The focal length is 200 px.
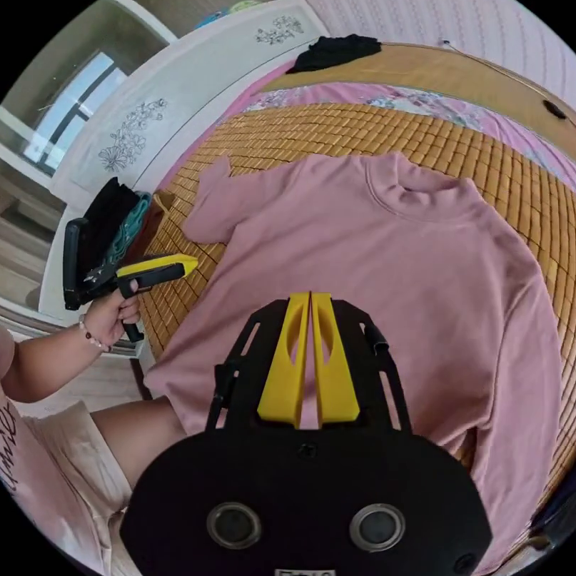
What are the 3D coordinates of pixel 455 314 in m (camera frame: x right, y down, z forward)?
(0.224, 0.034, 0.210)

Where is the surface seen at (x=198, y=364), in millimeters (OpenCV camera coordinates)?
(-175, 145, 356)

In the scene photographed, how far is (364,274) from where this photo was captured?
0.937ft

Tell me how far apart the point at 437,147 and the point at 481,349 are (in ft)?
1.286

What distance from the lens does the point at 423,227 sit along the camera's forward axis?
0.261m

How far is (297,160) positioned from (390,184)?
9.00 inches

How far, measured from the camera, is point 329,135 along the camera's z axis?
0.415 m

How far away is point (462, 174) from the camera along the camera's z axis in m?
0.245

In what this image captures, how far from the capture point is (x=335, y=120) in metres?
0.426

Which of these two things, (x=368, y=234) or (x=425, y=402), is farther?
(x=368, y=234)

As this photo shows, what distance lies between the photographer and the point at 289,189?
388 mm

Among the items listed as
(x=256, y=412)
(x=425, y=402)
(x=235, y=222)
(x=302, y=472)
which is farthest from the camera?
(x=235, y=222)

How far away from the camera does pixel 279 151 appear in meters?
0.469

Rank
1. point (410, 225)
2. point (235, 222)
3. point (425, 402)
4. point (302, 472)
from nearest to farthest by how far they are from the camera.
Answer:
point (302, 472) < point (425, 402) < point (410, 225) < point (235, 222)

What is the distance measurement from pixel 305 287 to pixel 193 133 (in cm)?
107.8

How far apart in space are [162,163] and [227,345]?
102.9cm

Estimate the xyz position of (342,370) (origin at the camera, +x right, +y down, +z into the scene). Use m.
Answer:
(0.020, 0.031, 0.070)

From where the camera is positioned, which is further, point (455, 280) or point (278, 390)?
point (455, 280)

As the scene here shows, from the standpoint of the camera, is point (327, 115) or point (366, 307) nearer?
point (366, 307)

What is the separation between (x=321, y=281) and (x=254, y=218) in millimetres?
215

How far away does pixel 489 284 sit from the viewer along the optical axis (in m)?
0.193

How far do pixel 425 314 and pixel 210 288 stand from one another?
384 millimetres

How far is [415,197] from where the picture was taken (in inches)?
10.96
